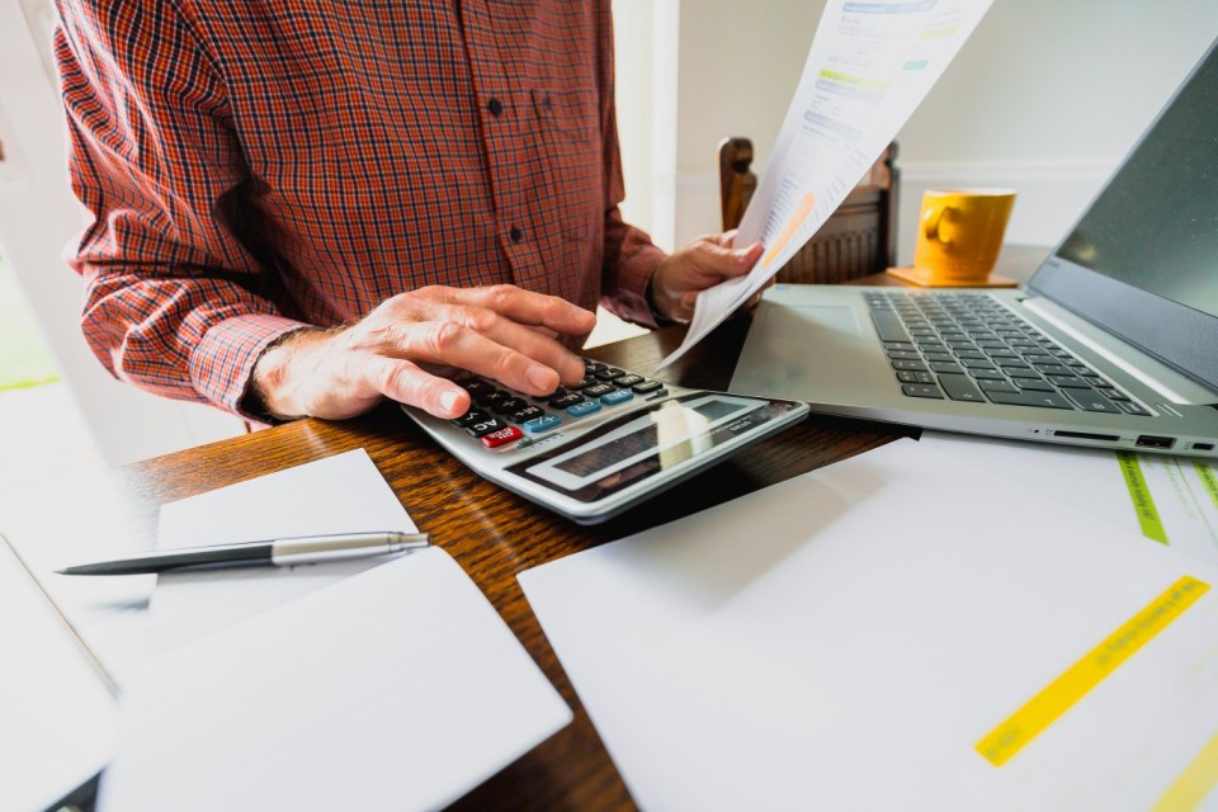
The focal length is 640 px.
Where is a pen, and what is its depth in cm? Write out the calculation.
Location: (259, 552)
Endpoints: (56, 570), (429, 539)
Apparent span = sqrt((429 - 56)^2 + (570 - 539)^2) = 374 px
Physical span: about 12.5 cm
Depth = focal length * physical span / apparent span = 640 * 12.5 / 374 = 21.4 cm
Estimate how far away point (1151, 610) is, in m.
0.187
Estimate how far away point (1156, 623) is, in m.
0.183
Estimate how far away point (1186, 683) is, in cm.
16.6
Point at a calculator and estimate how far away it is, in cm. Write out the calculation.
Location: (600, 435)
Endpoints: (410, 416), (806, 412)
Apparent span = sqrt((806 - 410)^2 + (416 - 412)^2) = 396 px
Physical span: about 15.8 cm
Depth = focal length * physical span / apparent span = 640 * 15.8 / 396 = 25.5 cm
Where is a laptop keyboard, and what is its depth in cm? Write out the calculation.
Location: (983, 354)
Endpoints: (872, 316), (1148, 412)
Apparent span = sqrt((1148 - 872)^2 + (412 - 316)^2) = 292 px
Physical span: about 15.5 cm
Depth = focal length * physical span / apparent span = 640 * 15.5 / 292 = 34.0 cm
